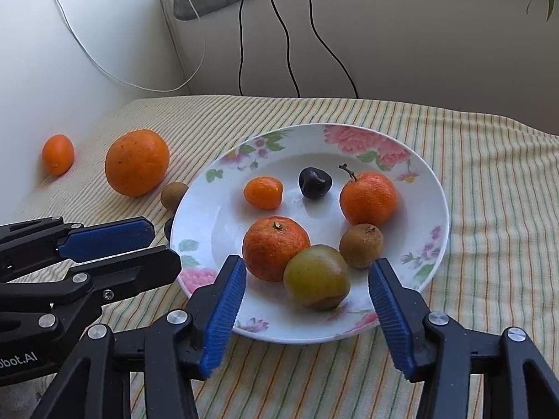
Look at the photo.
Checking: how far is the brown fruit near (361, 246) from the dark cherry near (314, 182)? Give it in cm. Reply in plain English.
Approximately 6.6 centimeters.

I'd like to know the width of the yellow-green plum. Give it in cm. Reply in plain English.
About 3.2 centimeters.

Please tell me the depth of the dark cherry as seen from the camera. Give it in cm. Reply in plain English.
Somewhere near 19.9 centimeters.

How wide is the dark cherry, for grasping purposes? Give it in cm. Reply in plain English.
I'd estimate 2.5 centimeters.

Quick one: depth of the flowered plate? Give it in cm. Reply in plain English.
The flowered plate sits about 16.3 centimeters away.

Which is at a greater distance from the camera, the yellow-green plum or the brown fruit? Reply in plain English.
The brown fruit is deeper.

